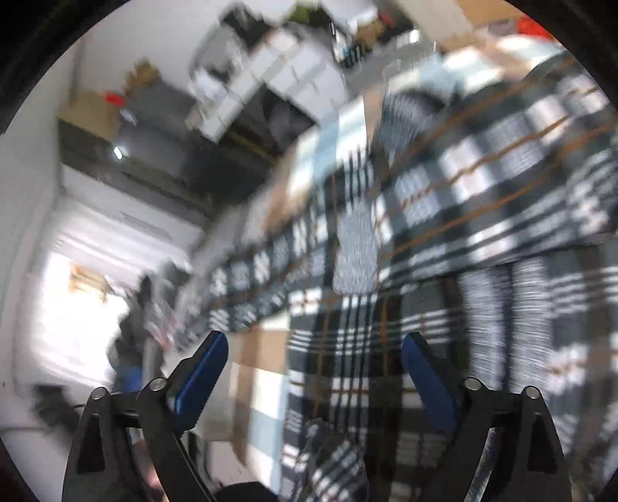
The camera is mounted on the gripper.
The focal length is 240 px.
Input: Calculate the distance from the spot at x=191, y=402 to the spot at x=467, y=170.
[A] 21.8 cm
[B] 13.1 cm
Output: [A] 21.8 cm
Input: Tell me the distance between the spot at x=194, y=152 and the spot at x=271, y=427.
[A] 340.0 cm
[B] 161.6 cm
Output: [B] 161.6 cm
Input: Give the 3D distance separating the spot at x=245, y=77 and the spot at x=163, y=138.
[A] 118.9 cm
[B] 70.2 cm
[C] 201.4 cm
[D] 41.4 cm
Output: [B] 70.2 cm
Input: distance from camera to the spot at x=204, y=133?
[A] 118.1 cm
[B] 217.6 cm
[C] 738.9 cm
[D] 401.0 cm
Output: [A] 118.1 cm
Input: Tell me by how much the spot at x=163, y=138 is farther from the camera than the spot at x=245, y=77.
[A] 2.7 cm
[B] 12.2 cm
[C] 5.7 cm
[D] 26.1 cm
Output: [D] 26.1 cm
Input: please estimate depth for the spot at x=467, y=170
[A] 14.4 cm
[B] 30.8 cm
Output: [A] 14.4 cm
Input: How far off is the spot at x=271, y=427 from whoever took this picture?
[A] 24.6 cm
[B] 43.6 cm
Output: [A] 24.6 cm
